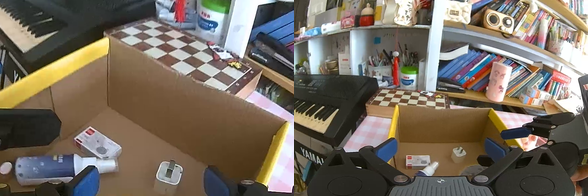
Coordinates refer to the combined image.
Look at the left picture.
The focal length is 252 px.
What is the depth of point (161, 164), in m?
0.278
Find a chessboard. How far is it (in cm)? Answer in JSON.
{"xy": [186, 51], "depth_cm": 44.6}
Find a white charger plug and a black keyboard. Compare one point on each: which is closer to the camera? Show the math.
White charger plug: pixel (169, 175), depth ≈ 26.6 cm
Black keyboard: pixel (51, 0), depth ≈ 63.3 cm
Comparison: 26.6 < 63.3
Closer: white charger plug
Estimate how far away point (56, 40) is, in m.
0.493
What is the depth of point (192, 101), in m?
0.274
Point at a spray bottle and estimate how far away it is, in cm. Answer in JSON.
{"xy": [58, 168], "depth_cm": 25.5}
